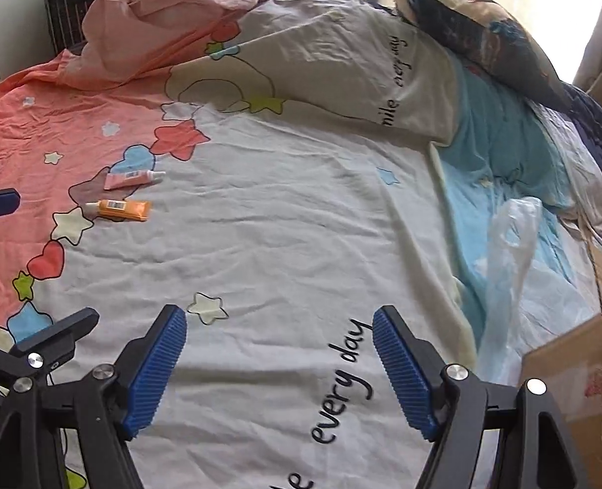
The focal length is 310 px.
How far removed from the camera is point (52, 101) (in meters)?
0.378

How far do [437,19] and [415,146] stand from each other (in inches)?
9.47

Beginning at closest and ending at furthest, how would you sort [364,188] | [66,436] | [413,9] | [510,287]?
[66,436], [510,287], [364,188], [413,9]

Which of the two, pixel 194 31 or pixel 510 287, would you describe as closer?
pixel 510 287

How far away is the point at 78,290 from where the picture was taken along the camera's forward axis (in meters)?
0.223

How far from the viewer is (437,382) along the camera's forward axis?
0.235 feet

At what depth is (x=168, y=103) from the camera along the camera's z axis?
39.4cm

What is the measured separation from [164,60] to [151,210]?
0.304m

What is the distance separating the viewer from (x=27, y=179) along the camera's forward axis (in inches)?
10.72

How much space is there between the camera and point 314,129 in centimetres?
40.7

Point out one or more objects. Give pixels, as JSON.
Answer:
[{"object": "clear plastic bag", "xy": [508, 269]}]

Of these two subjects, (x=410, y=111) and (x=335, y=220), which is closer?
(x=335, y=220)

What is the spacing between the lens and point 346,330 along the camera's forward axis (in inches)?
9.88

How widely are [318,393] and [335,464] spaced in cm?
6.0

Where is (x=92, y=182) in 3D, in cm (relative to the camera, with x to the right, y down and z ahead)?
(-24.4, -7.1, 29.3)

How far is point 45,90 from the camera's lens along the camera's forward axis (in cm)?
38.8

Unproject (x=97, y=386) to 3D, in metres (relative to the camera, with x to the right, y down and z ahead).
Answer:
(-0.054, 0.040, 0.063)

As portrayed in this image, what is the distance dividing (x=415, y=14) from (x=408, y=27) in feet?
0.113
